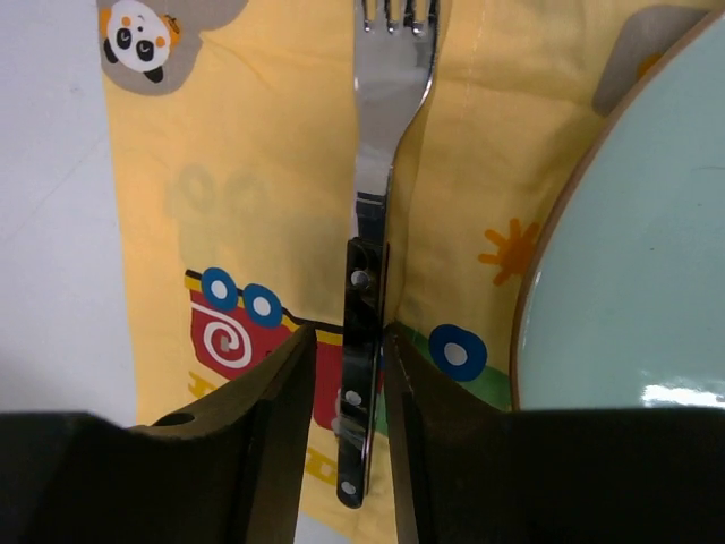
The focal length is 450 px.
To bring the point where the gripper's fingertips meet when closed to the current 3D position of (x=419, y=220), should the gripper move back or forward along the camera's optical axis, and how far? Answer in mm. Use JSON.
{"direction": "back", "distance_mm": 19}

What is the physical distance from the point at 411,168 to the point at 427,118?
14mm

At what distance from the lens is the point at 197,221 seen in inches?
6.77

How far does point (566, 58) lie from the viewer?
103 millimetres

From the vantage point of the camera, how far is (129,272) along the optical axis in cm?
20.0

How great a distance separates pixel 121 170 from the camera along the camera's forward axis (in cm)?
18.0

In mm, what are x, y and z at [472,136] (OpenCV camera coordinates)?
(28, -36, 117)

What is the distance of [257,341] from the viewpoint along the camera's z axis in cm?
18.1

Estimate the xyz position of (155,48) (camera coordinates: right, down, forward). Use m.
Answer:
(-0.072, -0.078, 0.153)

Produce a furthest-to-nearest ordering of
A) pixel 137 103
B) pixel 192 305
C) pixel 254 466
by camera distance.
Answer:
1. pixel 192 305
2. pixel 137 103
3. pixel 254 466

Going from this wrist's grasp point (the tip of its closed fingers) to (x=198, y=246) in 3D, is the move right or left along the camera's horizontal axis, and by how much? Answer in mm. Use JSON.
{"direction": "left", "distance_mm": 60}

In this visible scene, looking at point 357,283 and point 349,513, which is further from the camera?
point 349,513

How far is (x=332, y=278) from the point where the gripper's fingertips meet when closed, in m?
0.020

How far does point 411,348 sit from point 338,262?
46 mm

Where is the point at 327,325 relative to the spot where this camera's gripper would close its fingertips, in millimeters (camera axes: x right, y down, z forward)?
(-8, -1, 13)

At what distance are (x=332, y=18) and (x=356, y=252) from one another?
66mm

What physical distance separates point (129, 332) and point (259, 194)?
11.3 cm

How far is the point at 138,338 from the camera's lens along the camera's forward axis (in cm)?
21.4

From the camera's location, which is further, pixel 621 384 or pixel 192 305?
pixel 192 305

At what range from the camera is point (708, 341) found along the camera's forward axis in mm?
106

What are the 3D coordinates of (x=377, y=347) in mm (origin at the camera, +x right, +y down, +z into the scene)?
(4, 24, 150)

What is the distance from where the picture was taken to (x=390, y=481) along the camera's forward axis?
0.174 m

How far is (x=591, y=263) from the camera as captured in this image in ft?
0.343

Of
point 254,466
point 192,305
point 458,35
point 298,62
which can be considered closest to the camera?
point 254,466

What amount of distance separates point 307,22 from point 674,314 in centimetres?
12.4

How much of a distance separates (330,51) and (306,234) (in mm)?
57
